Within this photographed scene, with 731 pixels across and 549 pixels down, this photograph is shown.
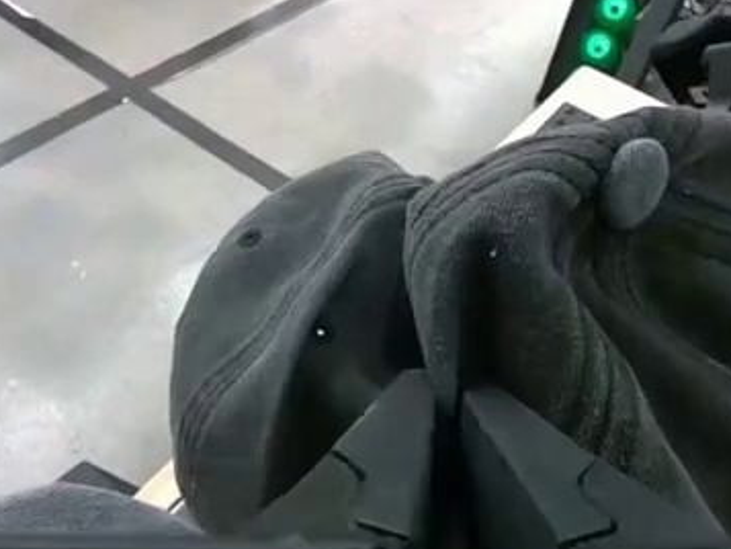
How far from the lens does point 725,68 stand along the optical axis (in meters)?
0.24

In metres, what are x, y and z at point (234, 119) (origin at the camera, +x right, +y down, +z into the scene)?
(-0.377, -0.445, 1.941)

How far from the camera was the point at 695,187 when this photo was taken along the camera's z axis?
0.14 metres

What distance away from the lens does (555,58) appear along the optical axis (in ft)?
6.78

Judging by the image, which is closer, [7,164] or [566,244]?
[566,244]

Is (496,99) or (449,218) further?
(496,99)

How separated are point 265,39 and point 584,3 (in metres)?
1.02

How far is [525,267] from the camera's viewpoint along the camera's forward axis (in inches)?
4.30

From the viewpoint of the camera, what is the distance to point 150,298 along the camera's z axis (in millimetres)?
1473

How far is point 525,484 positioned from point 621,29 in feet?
6.68

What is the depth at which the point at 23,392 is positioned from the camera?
1.29 meters

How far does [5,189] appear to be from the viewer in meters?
1.65

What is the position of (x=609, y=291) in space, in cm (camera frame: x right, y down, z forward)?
(4.8, 0.3, 12.9)

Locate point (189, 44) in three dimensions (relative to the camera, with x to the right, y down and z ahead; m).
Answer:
(-0.569, -0.744, 2.183)

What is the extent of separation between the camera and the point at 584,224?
124 mm

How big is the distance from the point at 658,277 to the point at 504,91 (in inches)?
86.61

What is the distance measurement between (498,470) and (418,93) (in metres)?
2.16

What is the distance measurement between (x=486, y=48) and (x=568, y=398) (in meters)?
2.47

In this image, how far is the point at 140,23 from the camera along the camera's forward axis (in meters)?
2.22

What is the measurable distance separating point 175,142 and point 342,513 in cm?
189.3

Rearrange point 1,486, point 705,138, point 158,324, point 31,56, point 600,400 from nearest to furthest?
1. point 600,400
2. point 705,138
3. point 1,486
4. point 158,324
5. point 31,56

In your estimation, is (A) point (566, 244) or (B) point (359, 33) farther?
(B) point (359, 33)

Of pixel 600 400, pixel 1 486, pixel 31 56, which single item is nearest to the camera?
pixel 600 400
